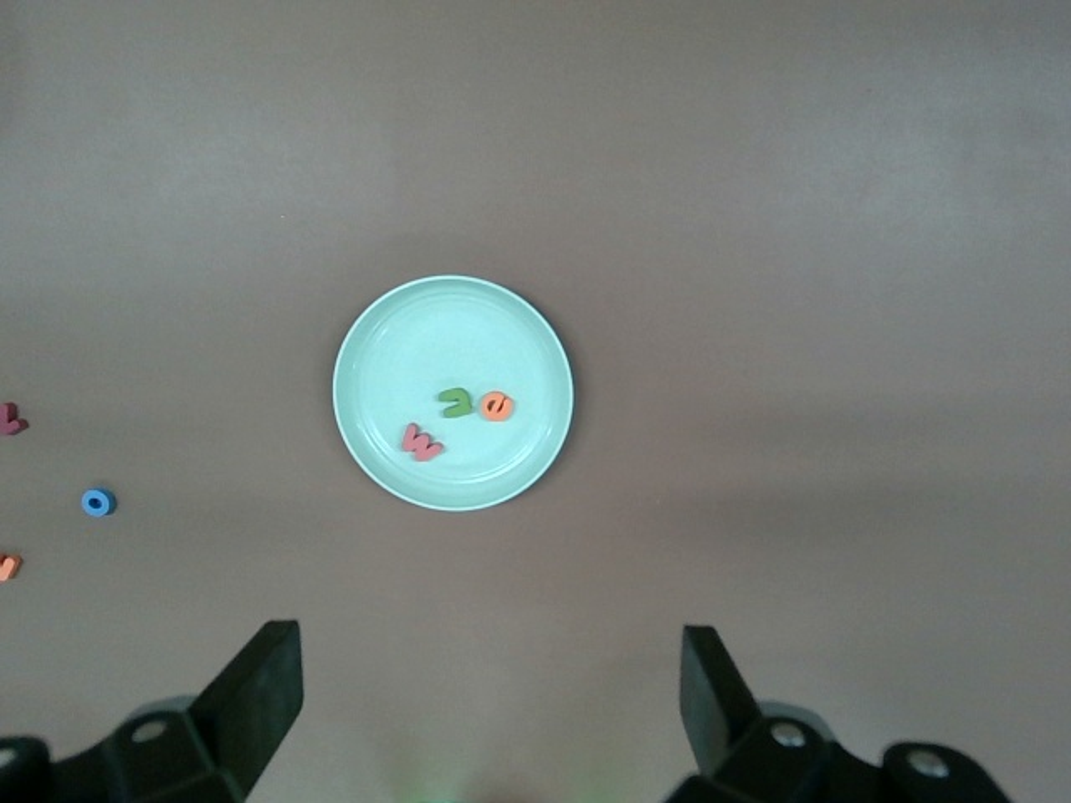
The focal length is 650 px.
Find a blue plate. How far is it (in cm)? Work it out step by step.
Location: (440, 333)
Edge pixels: (367, 308), (536, 477)
Apparent span = √((536 − 367)² + (477 − 308)²) = 239 px
Real span ≈ 19.7 cm
Distance from the camera = focal length × real span / apparent span = 650 × 19.7 / 239 = 53.6 cm
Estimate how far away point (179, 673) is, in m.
0.620
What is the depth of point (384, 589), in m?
0.598
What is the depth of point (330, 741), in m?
0.634
